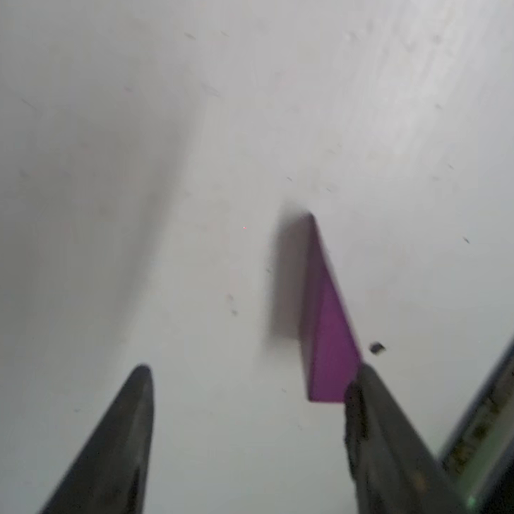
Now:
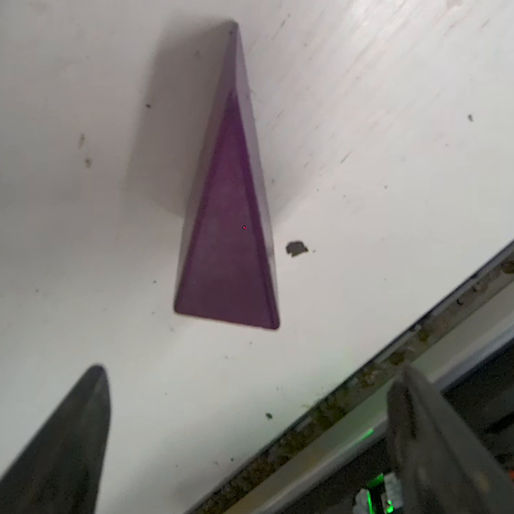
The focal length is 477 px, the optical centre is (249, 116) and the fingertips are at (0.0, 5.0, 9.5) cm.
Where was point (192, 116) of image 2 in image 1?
[295, 273]
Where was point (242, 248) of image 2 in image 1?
[343, 354]
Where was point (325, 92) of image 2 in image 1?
[372, 242]
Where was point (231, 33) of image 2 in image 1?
[311, 220]
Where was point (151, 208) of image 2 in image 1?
[276, 338]
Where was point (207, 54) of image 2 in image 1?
[299, 234]
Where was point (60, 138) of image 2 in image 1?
[217, 300]
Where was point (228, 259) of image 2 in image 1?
[336, 364]
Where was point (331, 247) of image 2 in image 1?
[402, 342]
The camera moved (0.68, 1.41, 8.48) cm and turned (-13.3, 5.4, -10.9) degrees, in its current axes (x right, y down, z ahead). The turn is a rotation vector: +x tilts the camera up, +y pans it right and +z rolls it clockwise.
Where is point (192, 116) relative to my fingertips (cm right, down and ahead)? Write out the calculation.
Match in image 1: (295, 273)
Lens distortion: small, but non-square pixels can throw off triangulation
Depth by eye: about 11.9 cm
Right of the camera = (x - centre x) * depth / focal length = (192 - 249) * 11.9 / 477 = -1.4 cm
Down from the camera = (y - centre y) * depth / focal length = (116 - 116) * 11.9 / 477 = 0.0 cm
Offset = (right, down, depth) - fingertips = (-1.4, 0.0, 11.9) - (0.0, 5.0, 9.5) = (-1.4, -5.0, 2.4) cm
Would the fingertips close on that exact spot? no
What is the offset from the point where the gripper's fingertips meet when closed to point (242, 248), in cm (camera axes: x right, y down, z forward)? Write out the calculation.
Match in image 1: (343, 354)
Lens distortion: small, but non-square pixels can throw off triangulation
Depth by eye: about 10.1 cm
Right of the camera: about -0.1 cm
Down from the camera: about 2.6 cm
Offset = (right, down, depth) - fingertips = (-0.1, 2.6, 10.1) - (0.0, 5.0, 9.5) = (-0.1, -2.4, 0.6) cm
Would the fingertips close on that exact spot? no
